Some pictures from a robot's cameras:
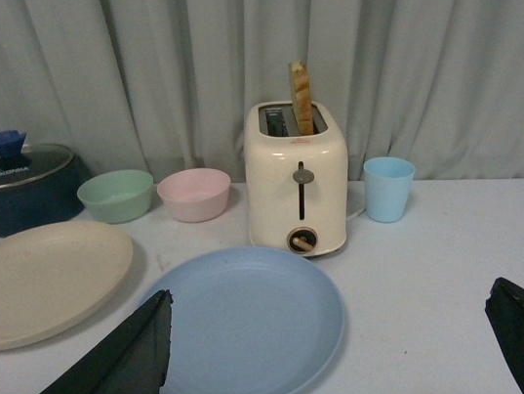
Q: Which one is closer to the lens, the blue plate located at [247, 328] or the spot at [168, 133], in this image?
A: The closer one is the blue plate located at [247, 328].
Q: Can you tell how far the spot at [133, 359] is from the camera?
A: Roughly 7.9 cm.
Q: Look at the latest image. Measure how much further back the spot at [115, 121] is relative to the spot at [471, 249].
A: Roughly 13.5 cm farther from the camera.
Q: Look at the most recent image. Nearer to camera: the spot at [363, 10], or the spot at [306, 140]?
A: I'd say the spot at [306, 140].
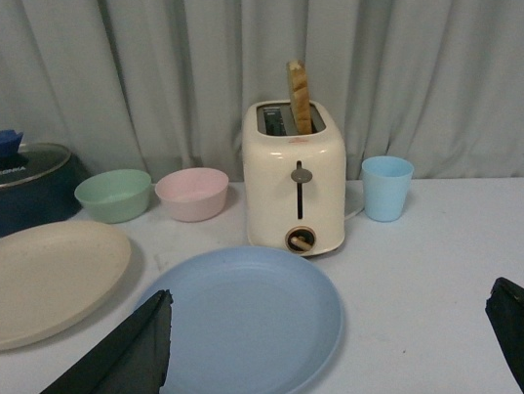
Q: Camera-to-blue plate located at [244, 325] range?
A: About 42.2 cm from the camera.
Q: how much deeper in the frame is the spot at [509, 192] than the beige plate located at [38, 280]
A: Depth difference is 13.9 cm.
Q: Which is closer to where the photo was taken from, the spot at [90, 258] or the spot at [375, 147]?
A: It's the spot at [90, 258].
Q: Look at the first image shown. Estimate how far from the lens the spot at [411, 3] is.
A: About 52.8 cm.
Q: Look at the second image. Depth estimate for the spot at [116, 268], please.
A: About 50.6 cm.
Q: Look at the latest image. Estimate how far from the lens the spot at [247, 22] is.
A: The spot at [247, 22] sits about 55.6 cm away.
